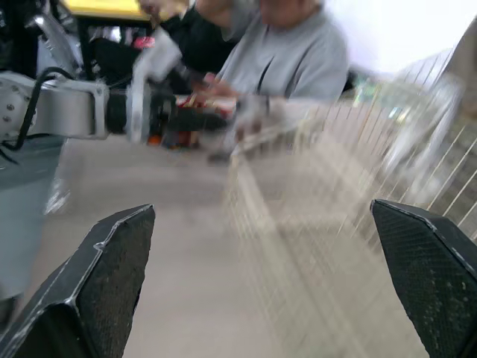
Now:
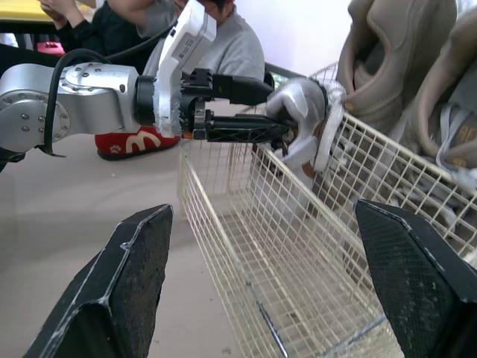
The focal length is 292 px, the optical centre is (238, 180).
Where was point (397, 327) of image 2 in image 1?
on the gripper
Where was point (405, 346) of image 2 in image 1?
on the gripper
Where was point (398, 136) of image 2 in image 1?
out of view
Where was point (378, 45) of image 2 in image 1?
out of view
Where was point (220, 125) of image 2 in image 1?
moved
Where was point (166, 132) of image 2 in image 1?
moved
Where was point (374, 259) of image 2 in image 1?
on the gripper
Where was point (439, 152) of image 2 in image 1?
out of view
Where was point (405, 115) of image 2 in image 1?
out of view
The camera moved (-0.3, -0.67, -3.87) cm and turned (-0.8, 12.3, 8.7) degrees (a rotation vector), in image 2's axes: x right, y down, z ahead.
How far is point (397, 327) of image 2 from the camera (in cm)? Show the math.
In image 1: it moves with the camera, so can't triangulate
Depth ≈ 7.5 cm
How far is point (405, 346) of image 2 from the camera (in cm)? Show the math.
In image 1: it moves with the camera, so can't triangulate
Depth ≈ 7.1 cm
